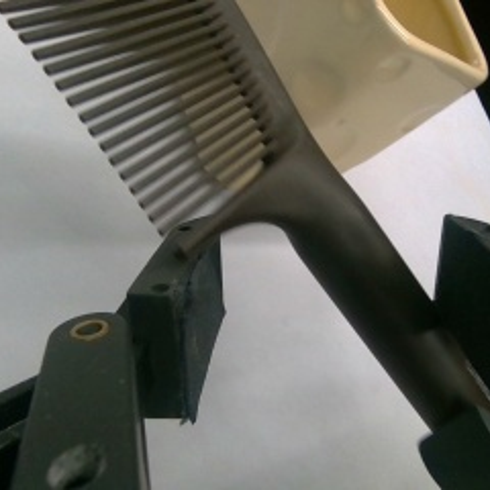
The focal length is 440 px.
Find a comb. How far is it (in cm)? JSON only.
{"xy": [158, 66], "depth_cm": 8.3}
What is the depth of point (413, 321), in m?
0.11
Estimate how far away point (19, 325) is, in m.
0.14
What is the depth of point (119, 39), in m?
0.08
